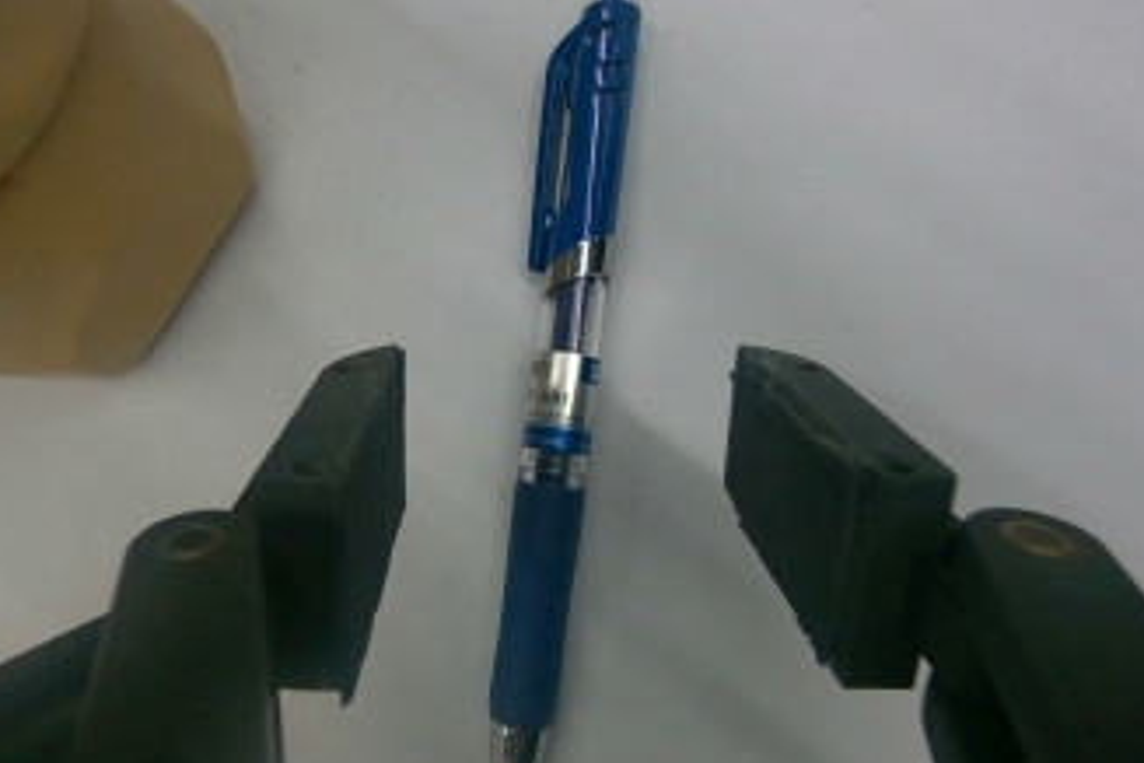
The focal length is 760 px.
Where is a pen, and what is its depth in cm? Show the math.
Position in the image: (589, 71)
Edge pixels: (532, 362), (598, 370)
Apparent size = √((598 − 532)² + (370 − 362)²) = 66 px
Real size ≈ 1.1 cm
Distance = focal length × real size ÷ apparent size = 760 × 1.1 ÷ 66 = 12.7 cm
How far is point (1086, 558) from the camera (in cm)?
6.3
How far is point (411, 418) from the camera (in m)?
0.14
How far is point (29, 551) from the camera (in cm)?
13.7
